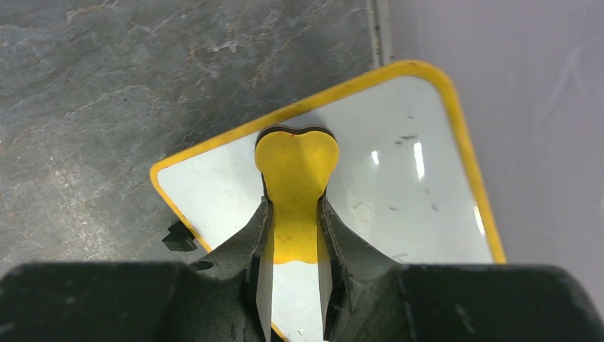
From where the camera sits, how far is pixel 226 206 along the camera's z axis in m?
0.212

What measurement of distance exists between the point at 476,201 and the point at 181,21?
231mm

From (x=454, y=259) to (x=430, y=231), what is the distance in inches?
0.96

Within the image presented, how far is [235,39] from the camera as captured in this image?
0.245 m

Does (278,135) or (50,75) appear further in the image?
(50,75)

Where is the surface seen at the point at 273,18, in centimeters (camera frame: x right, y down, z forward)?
(-2.2, -12.5, 24.9)

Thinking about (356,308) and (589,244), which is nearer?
(356,308)

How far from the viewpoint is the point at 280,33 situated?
0.254m

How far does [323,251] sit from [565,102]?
18.8 cm

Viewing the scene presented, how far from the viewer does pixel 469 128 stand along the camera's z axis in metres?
0.266

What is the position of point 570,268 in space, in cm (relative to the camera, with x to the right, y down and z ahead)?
(19.2, 6.8, 21.7)

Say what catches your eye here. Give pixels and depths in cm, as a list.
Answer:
- whiteboard (399, 164): 15.1 cm
- yellow eraser (297, 159): 13.3 cm

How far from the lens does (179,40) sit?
0.763ft

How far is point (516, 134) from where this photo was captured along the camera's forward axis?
22.7 cm

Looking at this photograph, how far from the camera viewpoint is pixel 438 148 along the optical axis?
0.142 meters

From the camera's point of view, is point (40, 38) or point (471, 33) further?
point (471, 33)

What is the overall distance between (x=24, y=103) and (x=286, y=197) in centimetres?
20.9

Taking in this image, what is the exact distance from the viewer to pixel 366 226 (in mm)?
177
